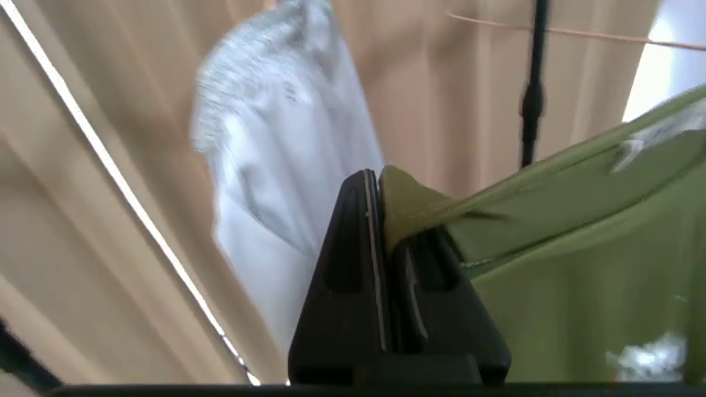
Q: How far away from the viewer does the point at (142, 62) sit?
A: Approximately 19.0 inches.
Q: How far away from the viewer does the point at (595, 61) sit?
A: Approximately 33.8 inches.
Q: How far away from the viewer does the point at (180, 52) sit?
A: Approximately 19.6 inches.
